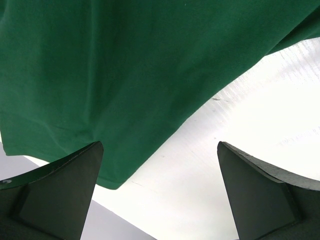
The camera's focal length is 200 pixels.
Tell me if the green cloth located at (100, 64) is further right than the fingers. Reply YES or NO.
NO
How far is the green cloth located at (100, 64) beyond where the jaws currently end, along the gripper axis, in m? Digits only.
0.070
